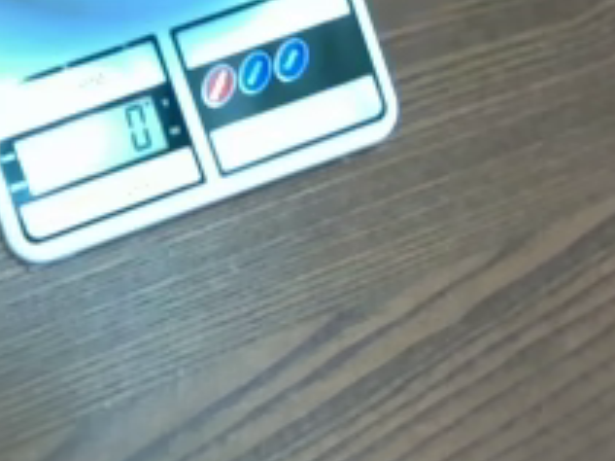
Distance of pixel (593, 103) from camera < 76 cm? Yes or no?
Yes

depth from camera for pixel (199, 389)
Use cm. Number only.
34.5

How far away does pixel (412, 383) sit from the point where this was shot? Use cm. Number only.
37.1

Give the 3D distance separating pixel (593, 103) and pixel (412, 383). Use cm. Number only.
13.4

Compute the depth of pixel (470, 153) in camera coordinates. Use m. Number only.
0.392

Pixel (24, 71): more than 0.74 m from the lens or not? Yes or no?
No

